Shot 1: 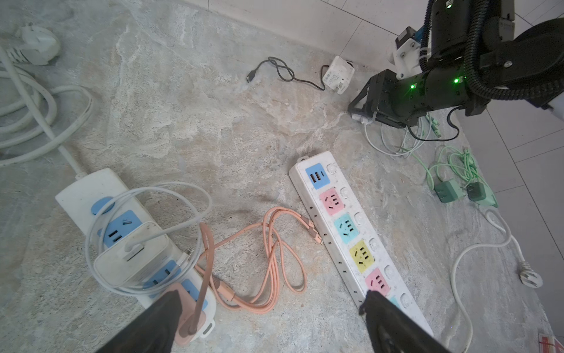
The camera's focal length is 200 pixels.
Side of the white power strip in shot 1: right.
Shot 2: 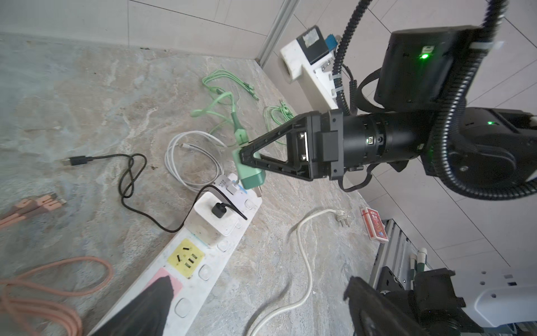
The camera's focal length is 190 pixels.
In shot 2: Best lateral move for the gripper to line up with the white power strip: left.
